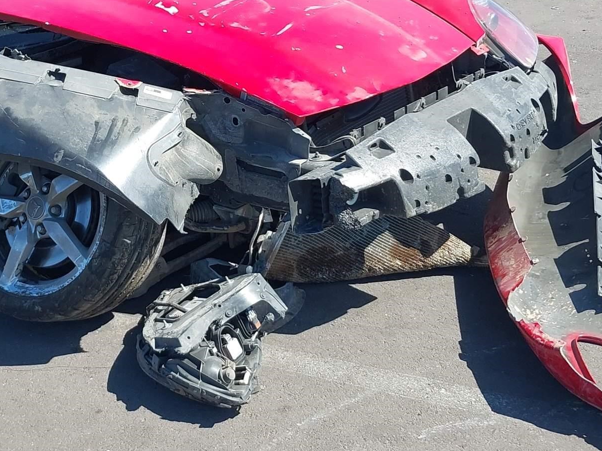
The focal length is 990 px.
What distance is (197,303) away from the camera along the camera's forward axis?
323 cm

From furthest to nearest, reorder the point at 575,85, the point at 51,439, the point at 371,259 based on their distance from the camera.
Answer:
1. the point at 575,85
2. the point at 371,259
3. the point at 51,439

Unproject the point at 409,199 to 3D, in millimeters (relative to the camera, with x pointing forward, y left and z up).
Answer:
(3129, -334, 84)

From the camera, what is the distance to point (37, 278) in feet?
11.1

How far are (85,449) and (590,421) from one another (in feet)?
4.88

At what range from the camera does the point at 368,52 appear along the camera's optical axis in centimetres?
346

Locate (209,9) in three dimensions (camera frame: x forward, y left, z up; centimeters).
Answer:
(355, 33, 79)

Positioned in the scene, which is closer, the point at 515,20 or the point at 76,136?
the point at 76,136

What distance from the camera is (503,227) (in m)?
3.70

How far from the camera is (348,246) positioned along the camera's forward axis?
12.1 feet

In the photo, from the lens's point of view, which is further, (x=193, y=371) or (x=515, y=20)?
(x=515, y=20)

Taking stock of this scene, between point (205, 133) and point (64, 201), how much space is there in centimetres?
53

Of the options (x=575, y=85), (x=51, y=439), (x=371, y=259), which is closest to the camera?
(x=51, y=439)

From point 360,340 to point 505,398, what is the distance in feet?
1.73

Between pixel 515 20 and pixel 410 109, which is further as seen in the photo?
pixel 515 20

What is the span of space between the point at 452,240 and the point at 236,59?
1.16m

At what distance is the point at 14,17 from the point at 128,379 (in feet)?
4.53

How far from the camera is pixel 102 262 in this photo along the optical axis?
3.19 metres

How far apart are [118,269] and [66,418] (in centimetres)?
49

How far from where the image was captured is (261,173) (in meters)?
3.22

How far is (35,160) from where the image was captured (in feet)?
10.1

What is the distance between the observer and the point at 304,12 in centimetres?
361

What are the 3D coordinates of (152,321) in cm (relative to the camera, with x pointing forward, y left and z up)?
(322, 48, -31)
